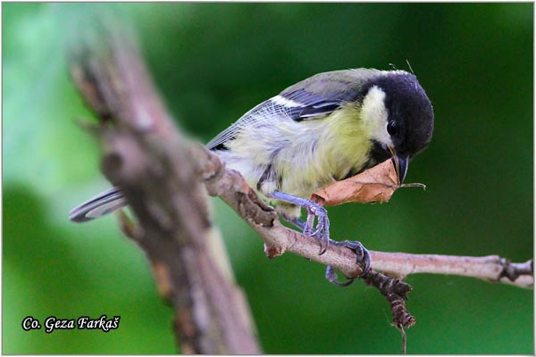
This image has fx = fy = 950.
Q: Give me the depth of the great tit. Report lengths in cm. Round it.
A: 31
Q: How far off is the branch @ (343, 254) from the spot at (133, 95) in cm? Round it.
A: 14
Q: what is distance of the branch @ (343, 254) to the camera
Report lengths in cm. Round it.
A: 30
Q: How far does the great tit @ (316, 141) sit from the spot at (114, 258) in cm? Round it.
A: 8
